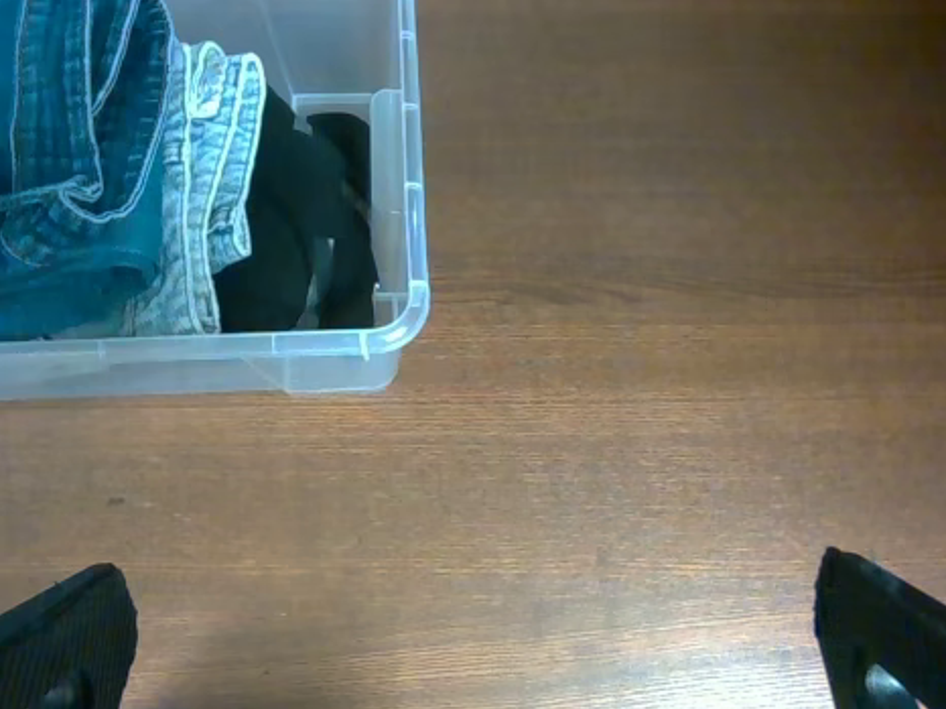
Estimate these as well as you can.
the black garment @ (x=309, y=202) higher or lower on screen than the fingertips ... higher
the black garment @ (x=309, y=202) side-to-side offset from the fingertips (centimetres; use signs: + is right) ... -8.2
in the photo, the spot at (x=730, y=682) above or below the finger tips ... below
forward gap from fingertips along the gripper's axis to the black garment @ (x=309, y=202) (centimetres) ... 32.0
